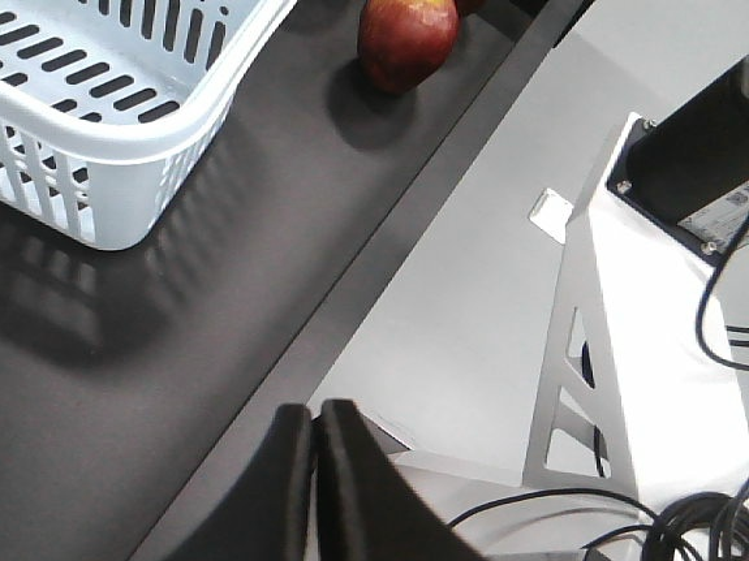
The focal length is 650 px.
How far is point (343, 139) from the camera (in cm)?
49.4
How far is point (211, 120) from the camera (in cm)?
30.3
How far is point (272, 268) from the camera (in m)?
0.428
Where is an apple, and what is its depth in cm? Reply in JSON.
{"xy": [405, 35], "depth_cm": 46.6}
